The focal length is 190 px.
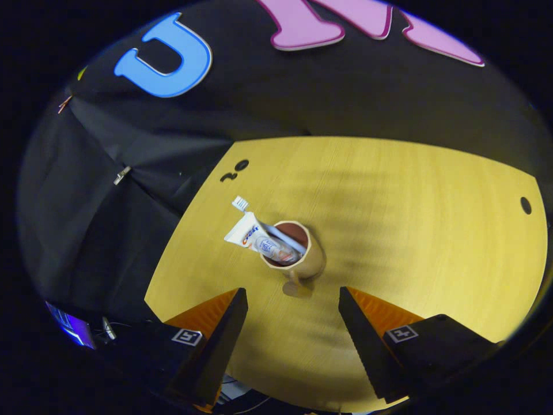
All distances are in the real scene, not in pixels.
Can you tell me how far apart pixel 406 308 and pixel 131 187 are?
1.006m

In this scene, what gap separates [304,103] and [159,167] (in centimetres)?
67.7

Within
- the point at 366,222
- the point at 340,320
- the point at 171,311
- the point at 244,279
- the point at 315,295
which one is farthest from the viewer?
the point at 171,311

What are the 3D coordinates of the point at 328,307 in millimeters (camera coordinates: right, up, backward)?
(86, -194, -263)

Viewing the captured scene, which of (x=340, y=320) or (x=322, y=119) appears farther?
(x=322, y=119)

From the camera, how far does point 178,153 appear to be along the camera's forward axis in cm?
65.6

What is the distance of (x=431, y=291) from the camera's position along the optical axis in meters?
0.190

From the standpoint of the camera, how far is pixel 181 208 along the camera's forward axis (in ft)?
2.833

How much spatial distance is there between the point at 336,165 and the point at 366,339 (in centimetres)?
40.8

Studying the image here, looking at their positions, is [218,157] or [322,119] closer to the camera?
[322,119]

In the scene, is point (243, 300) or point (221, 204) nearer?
point (243, 300)

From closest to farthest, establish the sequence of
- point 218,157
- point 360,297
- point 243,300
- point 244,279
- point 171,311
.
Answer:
point 360,297, point 243,300, point 244,279, point 171,311, point 218,157

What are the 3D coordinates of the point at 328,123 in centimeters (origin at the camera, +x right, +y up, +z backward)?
(12.2, 23.4, -39.2)

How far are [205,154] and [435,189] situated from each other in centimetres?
77.3

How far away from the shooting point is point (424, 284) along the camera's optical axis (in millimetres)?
204

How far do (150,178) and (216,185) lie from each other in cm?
43.4

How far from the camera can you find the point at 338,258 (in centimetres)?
30.4

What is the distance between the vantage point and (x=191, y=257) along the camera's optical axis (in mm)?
471

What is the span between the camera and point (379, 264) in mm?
264

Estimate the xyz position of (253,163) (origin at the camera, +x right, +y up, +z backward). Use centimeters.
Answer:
(-7.2, 15.6, -55.9)

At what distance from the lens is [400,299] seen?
8.38 inches

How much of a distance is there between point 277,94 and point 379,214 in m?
0.350

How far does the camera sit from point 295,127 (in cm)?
45.5
